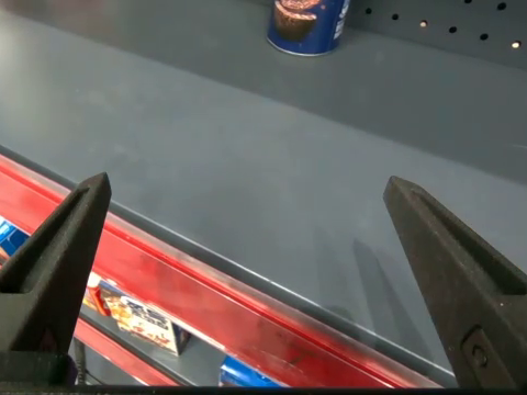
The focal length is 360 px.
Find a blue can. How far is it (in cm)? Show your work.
Position in the image: (305, 31)
Edges: (269, 27), (342, 27)
Span in the image = 342 - 269 = 73 px
Real span: about 6.3 cm
Distance = focal length * real span / span in the image = 360 * 6.3 / 73 = 31.1 cm
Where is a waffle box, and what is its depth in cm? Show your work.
Position in the image: (142, 322)
Edges: (101, 298), (184, 346)
Span in the image = sqrt((184 - 101)^2 + (346 - 298)^2) = 96 px
Real span: about 13.7 cm
Distance = focal length * real span / span in the image = 360 * 13.7 / 96 = 51.4 cm
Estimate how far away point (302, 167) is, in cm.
24.7
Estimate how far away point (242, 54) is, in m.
0.316
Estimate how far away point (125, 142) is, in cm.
24.9
